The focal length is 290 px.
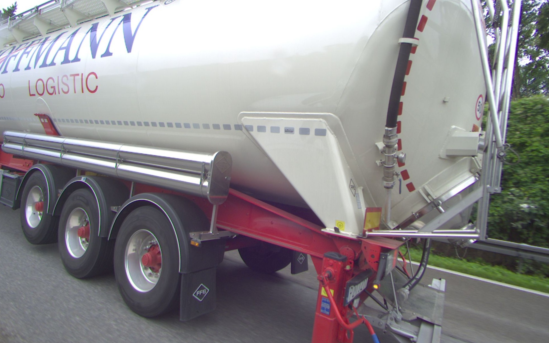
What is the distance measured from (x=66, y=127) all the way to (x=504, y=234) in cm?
531

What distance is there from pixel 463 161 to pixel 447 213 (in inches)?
18.1

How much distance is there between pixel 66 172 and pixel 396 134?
4550 mm

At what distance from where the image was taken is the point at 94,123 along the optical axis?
12.6ft

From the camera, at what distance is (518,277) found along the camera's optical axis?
6604 mm

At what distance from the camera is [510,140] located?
6.18 feet

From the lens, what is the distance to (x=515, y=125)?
185 cm

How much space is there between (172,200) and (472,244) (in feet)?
9.89

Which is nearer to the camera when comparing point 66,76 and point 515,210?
point 515,210

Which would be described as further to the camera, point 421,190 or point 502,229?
point 502,229

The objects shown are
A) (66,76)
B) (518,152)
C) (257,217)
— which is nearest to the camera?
(518,152)

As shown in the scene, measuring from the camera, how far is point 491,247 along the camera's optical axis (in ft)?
7.85

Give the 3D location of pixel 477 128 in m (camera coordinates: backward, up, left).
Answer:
(-1.82, 0.25, -1.25)

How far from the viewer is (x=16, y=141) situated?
234 inches

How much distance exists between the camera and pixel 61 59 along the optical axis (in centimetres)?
407

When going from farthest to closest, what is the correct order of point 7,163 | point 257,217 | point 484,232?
point 7,163
point 257,217
point 484,232

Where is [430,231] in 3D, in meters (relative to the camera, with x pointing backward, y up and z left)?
(-1.87, -0.37, -1.00)

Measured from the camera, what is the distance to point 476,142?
187 centimetres

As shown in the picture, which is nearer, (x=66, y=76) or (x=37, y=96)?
(x=66, y=76)

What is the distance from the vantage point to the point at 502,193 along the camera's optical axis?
205 cm

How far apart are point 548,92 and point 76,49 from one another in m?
4.85

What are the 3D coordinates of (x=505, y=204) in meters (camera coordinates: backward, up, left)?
(-2.08, -0.23, -1.64)

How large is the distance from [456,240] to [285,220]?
1302 mm
